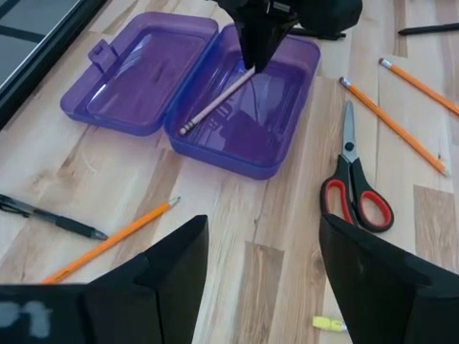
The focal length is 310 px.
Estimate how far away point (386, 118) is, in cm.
39.7
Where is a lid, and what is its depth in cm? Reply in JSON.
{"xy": [119, 96], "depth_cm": 40.2}
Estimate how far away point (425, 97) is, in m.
0.427
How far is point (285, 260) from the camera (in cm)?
30.5
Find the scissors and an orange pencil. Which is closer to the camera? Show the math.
Scissors: at (348, 177), depth ≈ 34.9 cm
Orange pencil: at (357, 92), depth ≈ 41.9 cm
Depths: 34.9 < 41.9
Answer: scissors
